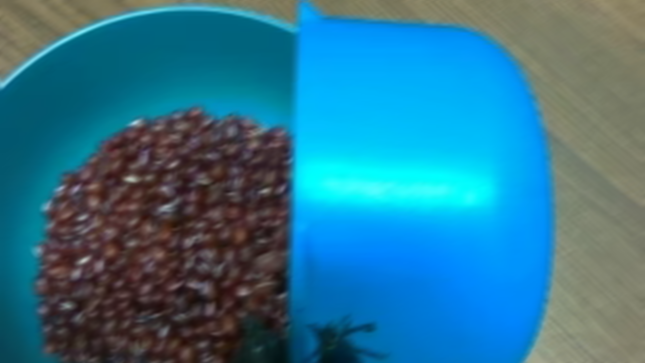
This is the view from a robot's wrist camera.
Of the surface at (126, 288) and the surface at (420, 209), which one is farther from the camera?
The surface at (126, 288).
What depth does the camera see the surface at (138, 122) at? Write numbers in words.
Two hundred eighty-two millimetres.
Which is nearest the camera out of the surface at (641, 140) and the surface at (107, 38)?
The surface at (107, 38).
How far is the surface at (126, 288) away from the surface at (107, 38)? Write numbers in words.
Ninety-five millimetres.
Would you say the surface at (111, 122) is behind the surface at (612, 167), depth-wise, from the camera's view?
No.
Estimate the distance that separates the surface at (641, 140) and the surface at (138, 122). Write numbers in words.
Two hundred sixty-three millimetres.
